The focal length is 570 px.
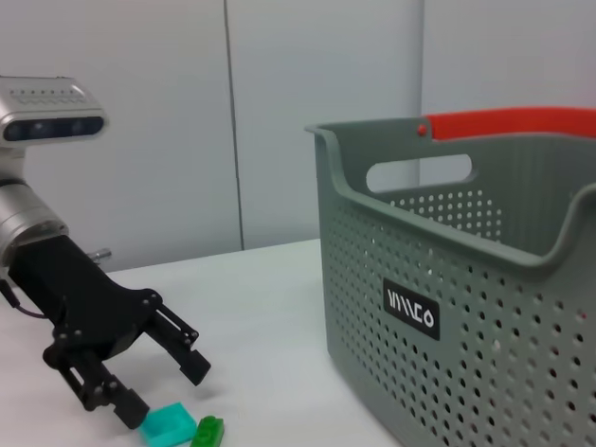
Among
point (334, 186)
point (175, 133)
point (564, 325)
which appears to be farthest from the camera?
point (175, 133)

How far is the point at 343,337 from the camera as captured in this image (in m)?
0.432

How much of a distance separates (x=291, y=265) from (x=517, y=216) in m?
0.286

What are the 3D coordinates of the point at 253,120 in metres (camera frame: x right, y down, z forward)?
(-0.062, -0.143, 0.798)

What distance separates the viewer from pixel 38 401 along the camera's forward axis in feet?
1.468

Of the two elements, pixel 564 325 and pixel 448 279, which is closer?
pixel 564 325

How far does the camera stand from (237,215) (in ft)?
2.718

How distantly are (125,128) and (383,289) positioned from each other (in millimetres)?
510

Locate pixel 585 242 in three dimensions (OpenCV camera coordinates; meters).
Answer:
(0.106, 0.007, 0.213)

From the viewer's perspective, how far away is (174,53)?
2.445 ft

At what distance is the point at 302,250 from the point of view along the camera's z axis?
0.779 meters

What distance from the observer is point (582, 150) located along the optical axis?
49.2cm

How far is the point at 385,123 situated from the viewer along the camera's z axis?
0.487 meters

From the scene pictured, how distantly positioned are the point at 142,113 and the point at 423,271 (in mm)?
545

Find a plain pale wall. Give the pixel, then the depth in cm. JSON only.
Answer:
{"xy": [186, 119], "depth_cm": 77.1}

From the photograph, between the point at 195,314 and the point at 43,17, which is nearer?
the point at 195,314

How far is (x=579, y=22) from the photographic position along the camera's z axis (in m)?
0.531

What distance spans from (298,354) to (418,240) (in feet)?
0.743
